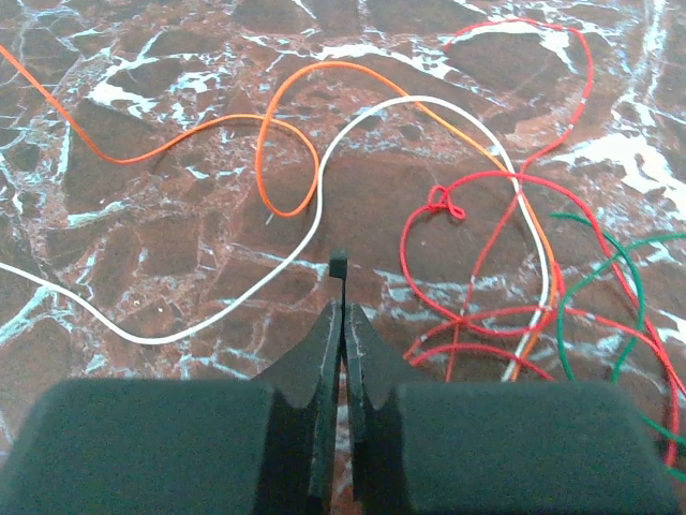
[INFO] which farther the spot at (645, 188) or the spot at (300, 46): spot at (300, 46)
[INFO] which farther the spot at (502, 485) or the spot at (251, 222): spot at (251, 222)
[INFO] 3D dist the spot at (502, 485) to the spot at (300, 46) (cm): 29
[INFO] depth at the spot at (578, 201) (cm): 19
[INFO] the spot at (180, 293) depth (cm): 19
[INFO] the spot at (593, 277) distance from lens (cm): 18
